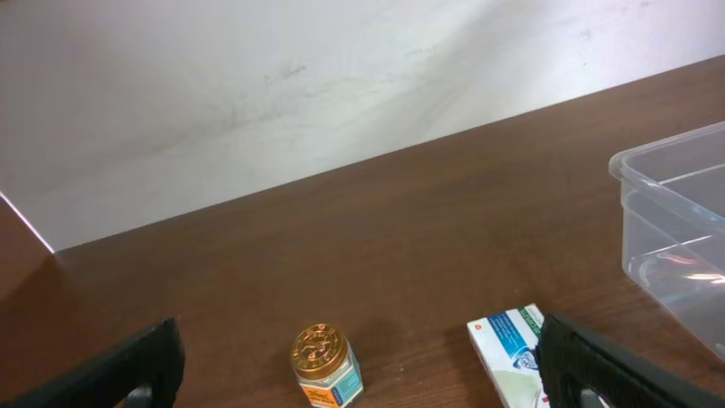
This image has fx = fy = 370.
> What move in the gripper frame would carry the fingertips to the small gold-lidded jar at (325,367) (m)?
The fingertips will meet the small gold-lidded jar at (325,367) after a gripper-frame move of 0.024 m to the left, 0.125 m down and 0.094 m forward.
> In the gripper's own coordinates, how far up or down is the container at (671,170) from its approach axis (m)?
In gripper coordinates, the vertical correction needed to align with the container at (671,170) is 0.024 m down.
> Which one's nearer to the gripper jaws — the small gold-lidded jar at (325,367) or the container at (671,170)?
The small gold-lidded jar is closer.
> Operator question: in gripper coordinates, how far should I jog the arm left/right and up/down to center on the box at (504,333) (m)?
To center the box at (504,333) on the tool axis, the gripper moves 0.095 m to the right and 0.114 m down.
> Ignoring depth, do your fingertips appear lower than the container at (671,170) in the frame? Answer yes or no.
Yes.
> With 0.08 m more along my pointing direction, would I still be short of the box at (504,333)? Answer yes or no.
yes
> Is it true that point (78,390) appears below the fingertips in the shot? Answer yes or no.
Yes.
